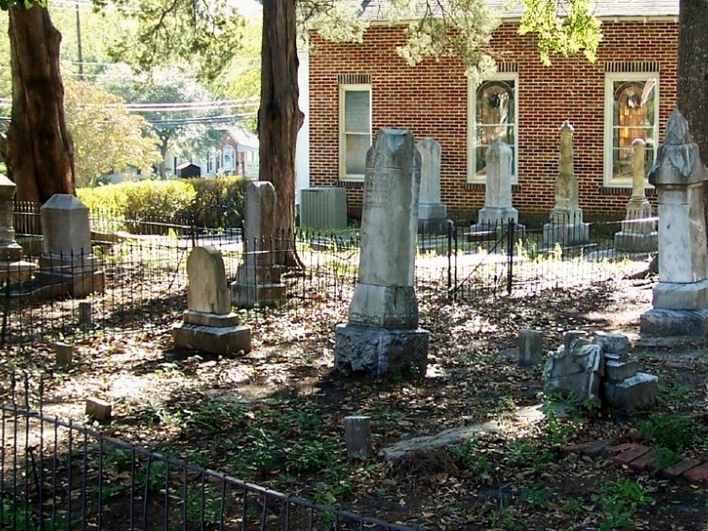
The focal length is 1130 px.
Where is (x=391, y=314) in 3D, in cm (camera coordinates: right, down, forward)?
(34, 45, 1031)

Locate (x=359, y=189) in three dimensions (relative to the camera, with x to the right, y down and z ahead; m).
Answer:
(0.14, -1.85, 27.38)

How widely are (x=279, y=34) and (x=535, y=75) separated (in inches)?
403

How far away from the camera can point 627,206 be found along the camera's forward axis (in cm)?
2250

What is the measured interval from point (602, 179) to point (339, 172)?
21.0 ft

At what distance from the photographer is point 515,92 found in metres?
25.9

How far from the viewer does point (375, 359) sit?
10.2 meters

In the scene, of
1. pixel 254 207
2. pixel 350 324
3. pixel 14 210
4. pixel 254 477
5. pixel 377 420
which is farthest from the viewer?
pixel 14 210

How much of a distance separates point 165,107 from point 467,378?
54.0 metres

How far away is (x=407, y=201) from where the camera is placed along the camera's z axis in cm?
1027

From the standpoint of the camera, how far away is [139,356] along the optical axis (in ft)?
37.5

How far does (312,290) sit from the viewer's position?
15423 mm

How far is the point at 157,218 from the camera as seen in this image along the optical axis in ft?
89.5

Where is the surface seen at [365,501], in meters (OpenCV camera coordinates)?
(0.07, 1.39, 6.65)

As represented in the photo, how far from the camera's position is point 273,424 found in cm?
854

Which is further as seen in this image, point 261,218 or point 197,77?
point 197,77

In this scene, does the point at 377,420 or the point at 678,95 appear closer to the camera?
the point at 377,420

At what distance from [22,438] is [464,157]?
19.2m

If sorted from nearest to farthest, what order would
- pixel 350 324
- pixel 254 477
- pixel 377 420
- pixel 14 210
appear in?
pixel 254 477, pixel 377 420, pixel 350 324, pixel 14 210

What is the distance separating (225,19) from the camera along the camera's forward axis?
2142 centimetres

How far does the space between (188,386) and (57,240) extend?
6.15 metres

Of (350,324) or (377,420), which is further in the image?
(350,324)

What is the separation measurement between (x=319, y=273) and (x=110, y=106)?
27885mm
